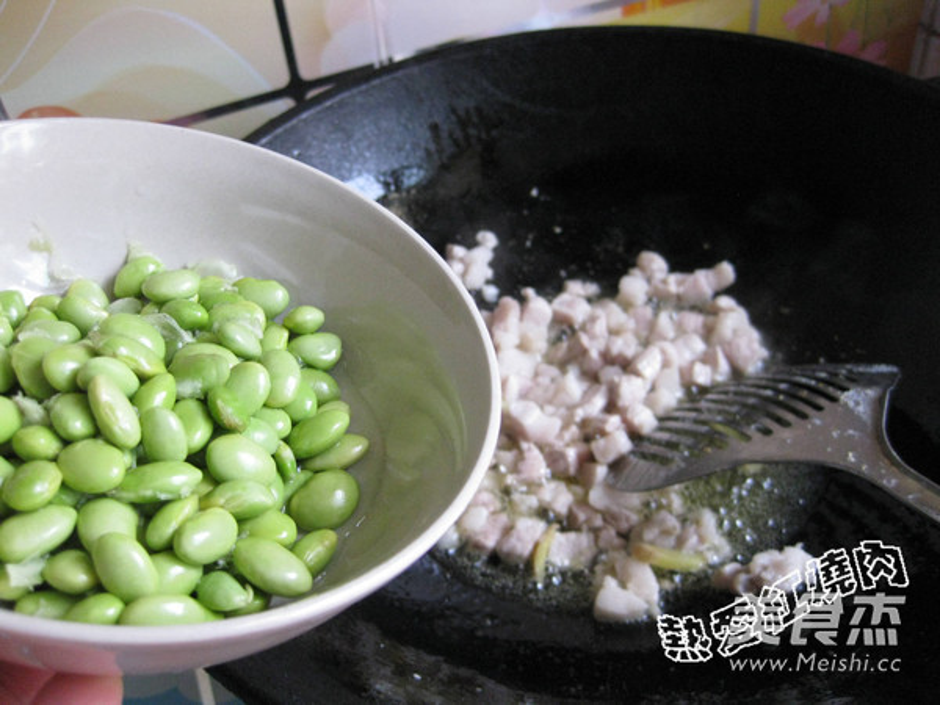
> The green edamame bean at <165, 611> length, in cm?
1.9 centimeters
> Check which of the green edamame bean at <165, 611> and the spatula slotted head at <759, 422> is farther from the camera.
the spatula slotted head
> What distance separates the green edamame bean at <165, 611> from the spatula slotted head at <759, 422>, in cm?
18.7 centimeters
